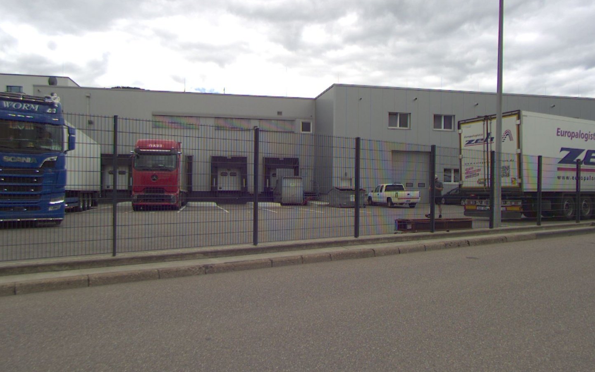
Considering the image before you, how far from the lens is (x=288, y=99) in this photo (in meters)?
40.2

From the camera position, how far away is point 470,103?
125ft

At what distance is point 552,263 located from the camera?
7.91 meters

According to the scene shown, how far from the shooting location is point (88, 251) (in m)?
6.55

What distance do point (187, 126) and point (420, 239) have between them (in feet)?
105

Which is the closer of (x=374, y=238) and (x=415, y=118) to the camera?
(x=374, y=238)

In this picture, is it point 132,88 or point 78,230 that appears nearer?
point 78,230

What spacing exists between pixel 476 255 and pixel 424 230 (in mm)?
1624

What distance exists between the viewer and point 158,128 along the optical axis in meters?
37.2

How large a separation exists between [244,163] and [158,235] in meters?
30.0

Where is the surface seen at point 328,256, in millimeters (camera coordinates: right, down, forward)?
(567, 1286, 7779)

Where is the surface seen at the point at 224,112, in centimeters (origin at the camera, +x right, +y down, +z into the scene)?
(-703, -682, 3874)

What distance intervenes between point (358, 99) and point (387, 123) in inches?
138

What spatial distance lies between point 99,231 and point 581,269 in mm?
9831

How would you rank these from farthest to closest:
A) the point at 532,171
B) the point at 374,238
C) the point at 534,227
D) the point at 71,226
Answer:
1. the point at 532,171
2. the point at 534,227
3. the point at 71,226
4. the point at 374,238

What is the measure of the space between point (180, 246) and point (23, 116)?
7626 mm

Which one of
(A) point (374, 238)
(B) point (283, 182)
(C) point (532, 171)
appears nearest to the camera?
(A) point (374, 238)

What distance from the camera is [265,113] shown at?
1561 inches

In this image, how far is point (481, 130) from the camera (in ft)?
54.9

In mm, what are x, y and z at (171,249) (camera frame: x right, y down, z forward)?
(-2034, 987, 6435)

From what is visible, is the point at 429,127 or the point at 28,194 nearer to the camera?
the point at 28,194

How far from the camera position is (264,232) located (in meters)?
9.84

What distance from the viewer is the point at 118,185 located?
36.6 metres
